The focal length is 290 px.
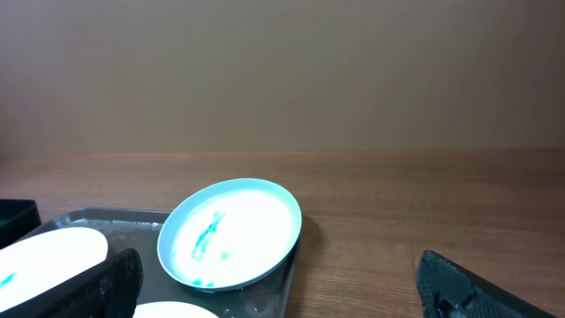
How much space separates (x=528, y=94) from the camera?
0.505 meters

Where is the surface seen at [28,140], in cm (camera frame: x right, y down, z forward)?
(-69.0, -4.7, 77.8)

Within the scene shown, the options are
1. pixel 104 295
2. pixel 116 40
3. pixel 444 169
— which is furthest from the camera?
pixel 116 40

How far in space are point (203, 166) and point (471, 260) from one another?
49.4cm

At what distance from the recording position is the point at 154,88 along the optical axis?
0.637 metres

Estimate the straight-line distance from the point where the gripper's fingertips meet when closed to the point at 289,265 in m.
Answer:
0.259

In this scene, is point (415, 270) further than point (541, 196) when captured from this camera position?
No

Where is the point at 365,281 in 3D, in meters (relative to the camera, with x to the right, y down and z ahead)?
(0.093, 0.134, 0.311)

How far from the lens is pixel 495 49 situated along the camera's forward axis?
19.06 inches

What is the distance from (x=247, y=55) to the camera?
0.566m

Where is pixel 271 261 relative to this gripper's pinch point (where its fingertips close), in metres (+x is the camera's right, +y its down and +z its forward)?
(-0.010, 0.087, 0.241)

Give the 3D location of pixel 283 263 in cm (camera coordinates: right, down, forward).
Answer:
(0.5, 12.6, 34.2)

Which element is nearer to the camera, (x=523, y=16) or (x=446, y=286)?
(x=446, y=286)

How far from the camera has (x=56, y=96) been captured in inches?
27.36

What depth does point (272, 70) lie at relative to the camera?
0.570m

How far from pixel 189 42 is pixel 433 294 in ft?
1.992

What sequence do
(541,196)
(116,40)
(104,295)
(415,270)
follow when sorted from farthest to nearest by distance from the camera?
(116,40) → (541,196) → (415,270) → (104,295)

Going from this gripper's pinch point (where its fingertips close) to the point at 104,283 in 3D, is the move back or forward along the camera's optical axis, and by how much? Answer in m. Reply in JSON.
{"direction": "back", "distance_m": 0.020}

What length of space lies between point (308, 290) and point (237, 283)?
77 millimetres

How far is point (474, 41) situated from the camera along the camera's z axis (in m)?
0.484

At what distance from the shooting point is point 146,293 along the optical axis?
320mm

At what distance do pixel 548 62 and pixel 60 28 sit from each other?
0.945 m

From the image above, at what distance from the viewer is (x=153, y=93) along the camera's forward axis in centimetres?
64.2

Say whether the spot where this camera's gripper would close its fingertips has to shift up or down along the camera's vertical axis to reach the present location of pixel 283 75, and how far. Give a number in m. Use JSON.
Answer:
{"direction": "up", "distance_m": 0.199}

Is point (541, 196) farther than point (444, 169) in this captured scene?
No

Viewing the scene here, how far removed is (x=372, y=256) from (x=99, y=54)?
67.7 centimetres

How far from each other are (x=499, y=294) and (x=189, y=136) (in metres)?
0.670
